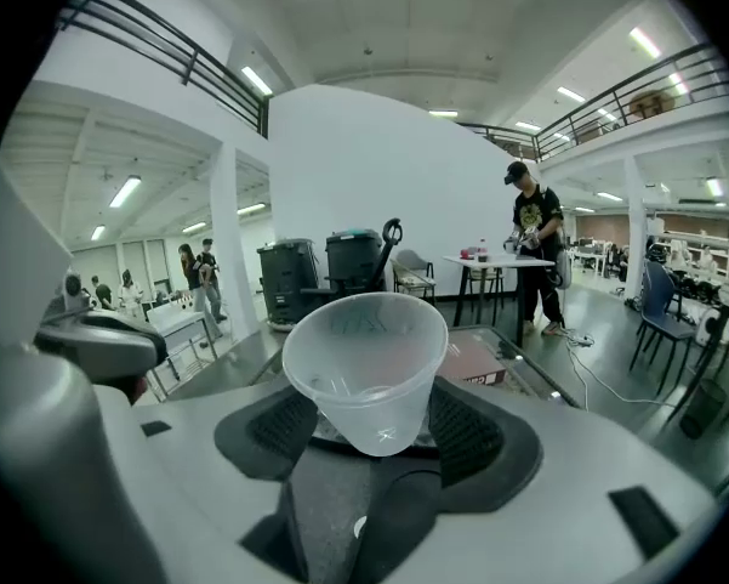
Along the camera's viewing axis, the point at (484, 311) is 2.1 metres out.
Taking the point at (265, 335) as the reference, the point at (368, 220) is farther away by 0.4 metres.
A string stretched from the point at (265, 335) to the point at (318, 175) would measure 2.2 metres.
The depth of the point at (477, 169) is 2.0 metres.
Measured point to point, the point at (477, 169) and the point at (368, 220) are 1.7 metres apart.
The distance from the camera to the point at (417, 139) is 2.0 metres.
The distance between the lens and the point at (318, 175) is 2.3 metres.
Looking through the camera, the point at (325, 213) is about 2.4 metres away.
